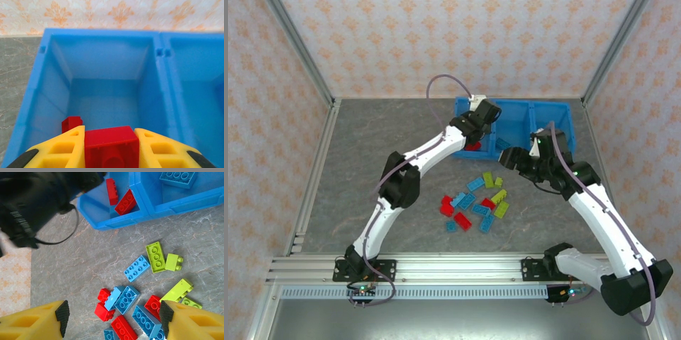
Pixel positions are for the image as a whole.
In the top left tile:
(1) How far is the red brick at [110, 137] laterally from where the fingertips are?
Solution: Left 0.1 cm
